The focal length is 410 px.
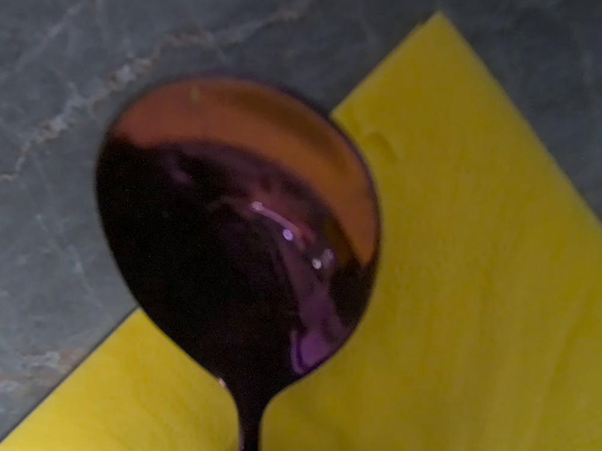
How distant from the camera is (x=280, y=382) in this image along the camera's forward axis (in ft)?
0.249

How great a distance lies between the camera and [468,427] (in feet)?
0.276

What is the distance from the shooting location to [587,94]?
0.072m

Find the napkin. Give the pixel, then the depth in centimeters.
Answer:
(507, 351), 8.0 centimeters

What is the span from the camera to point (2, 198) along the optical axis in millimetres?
76

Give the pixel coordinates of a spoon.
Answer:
(239,227)

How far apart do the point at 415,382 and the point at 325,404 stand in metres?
0.018

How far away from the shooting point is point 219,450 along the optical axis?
88 mm

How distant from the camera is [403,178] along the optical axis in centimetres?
7.4

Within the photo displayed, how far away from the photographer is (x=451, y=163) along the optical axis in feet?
0.240

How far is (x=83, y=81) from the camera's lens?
7.1 centimetres

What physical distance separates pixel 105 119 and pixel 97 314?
0.126 ft

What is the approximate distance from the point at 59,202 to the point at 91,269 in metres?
0.014

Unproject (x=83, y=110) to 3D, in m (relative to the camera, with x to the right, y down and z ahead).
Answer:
(-0.041, -0.020, 0.072)

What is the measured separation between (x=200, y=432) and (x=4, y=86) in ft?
0.255

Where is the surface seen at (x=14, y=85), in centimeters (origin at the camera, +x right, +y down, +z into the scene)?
(-5.4, -2.4, 7.1)
